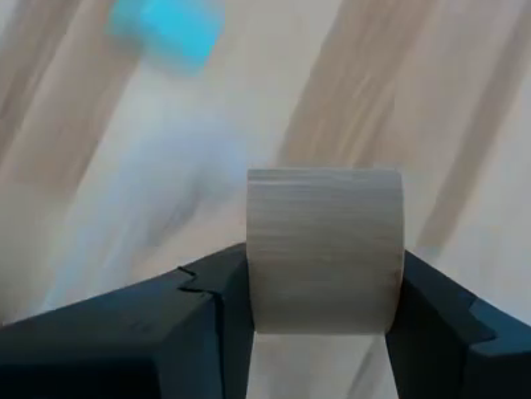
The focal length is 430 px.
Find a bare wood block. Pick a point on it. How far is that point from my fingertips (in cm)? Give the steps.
Where the fingertips would meet: at (311, 267), depth ≈ 11.0 cm
Bare wood block: at (325, 212), depth ≈ 8.6 cm
Ahead = object depth - fingertip depth = 8.6 - 11.0 = -2.4 cm
Right of the fingertips ≈ 0.1 cm
Down from the fingertips ≈ -1.5 cm
Straight-line distance = √(ahead² + right² + down²) = √((-2.4)² + 0.1² + (-1.5)²) = 2.8 cm
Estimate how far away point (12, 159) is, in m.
0.232
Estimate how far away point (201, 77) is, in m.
0.235
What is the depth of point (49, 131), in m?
0.233
